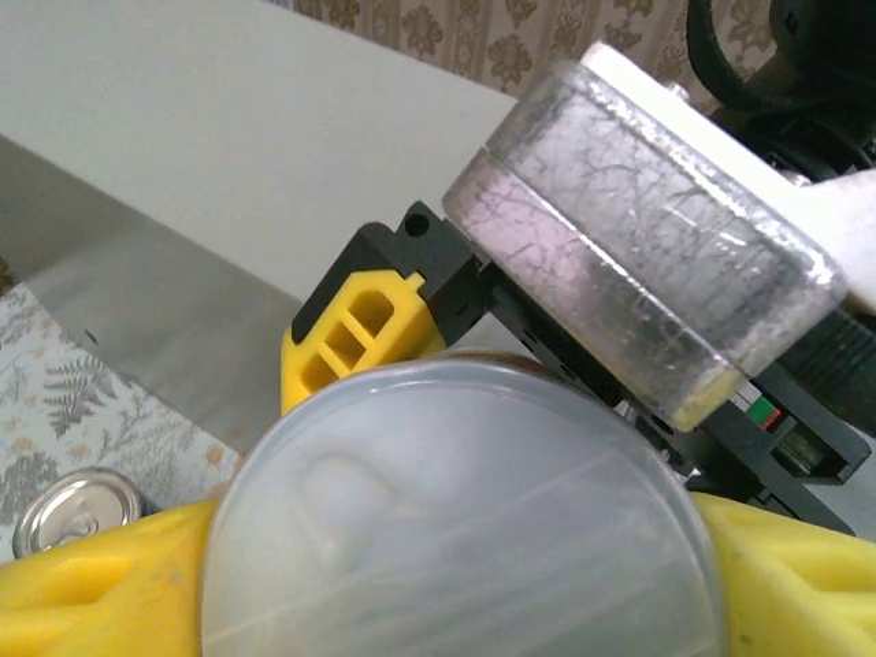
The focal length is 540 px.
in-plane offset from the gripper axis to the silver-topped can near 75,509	left by 28.2 centimetres; down by 22.7 centimetres
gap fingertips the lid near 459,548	0.9 centimetres
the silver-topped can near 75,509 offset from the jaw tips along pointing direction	23.1 centimetres
